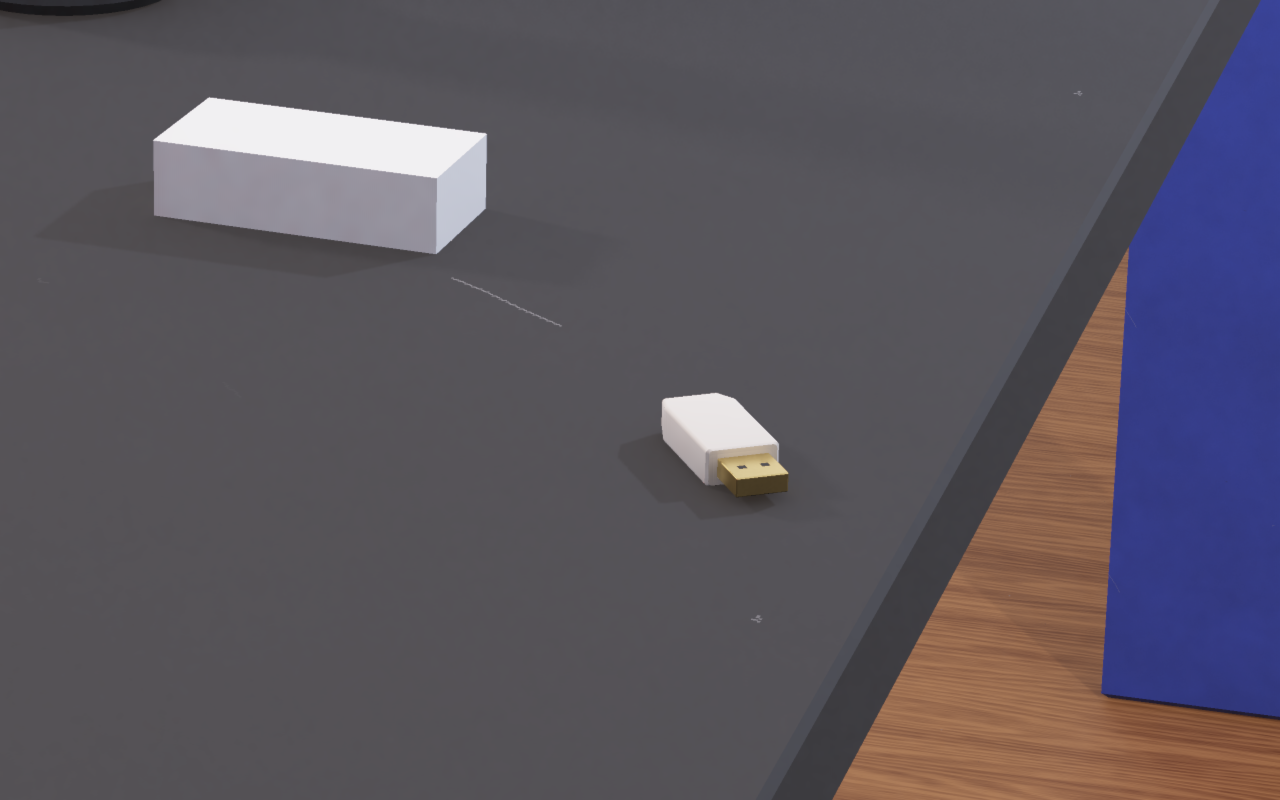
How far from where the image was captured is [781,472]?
44.99 inches

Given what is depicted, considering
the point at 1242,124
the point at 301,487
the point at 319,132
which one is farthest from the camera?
the point at 1242,124

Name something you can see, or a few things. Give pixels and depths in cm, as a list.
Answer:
- block (320, 175): 128.5 cm

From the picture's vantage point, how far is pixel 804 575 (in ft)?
3.636

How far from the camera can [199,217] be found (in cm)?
130.0

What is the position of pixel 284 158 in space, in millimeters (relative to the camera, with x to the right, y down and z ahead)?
(-86, -58, 1287)

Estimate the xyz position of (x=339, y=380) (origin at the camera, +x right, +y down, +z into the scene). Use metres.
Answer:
(-0.068, -0.004, 1.204)

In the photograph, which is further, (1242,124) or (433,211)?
(1242,124)

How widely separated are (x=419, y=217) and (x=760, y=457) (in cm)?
16.3

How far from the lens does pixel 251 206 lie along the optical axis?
129.4cm

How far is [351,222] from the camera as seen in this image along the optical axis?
4.223ft

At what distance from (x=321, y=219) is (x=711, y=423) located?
0.540 ft

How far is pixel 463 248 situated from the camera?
1.287 m

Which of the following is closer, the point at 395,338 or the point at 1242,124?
the point at 395,338

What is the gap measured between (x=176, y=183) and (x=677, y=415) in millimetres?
188

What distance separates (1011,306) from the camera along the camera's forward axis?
125.9 centimetres

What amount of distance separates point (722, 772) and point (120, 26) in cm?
48.3

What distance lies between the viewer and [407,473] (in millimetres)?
1154
